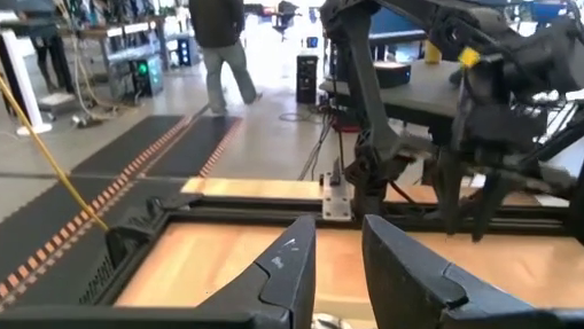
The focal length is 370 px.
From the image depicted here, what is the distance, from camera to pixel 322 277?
54.8 cm

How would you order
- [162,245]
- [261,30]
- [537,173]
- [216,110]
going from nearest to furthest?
1. [537,173]
2. [162,245]
3. [216,110]
4. [261,30]

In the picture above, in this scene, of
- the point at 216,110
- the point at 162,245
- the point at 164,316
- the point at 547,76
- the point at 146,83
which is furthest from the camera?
the point at 146,83

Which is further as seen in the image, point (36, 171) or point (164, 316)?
point (36, 171)

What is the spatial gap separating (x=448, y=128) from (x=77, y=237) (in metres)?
2.02

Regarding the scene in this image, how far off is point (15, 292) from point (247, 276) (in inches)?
82.55

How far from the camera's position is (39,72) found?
439.2 cm

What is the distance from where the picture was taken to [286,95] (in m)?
4.69

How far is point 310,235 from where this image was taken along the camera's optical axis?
9.0cm

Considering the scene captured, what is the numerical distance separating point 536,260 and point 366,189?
0.29 m

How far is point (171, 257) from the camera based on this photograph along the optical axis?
0.59 meters

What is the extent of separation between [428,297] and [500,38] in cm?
41.3

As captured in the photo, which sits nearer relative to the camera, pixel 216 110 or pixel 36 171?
pixel 36 171

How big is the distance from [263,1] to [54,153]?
10.133 feet

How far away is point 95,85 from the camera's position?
4.46 meters

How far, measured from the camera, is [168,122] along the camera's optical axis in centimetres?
381.8

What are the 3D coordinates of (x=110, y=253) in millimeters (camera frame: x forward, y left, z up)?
(619, 301, -149)

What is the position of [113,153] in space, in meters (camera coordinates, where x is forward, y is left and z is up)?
(3.131, 1.491, 0.095)

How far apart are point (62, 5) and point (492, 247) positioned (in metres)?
4.54

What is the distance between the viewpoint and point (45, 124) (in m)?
3.67

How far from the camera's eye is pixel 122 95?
178.72 inches

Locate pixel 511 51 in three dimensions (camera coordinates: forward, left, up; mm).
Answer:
(368, -221, 115)

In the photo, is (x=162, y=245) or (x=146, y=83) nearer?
(x=162, y=245)
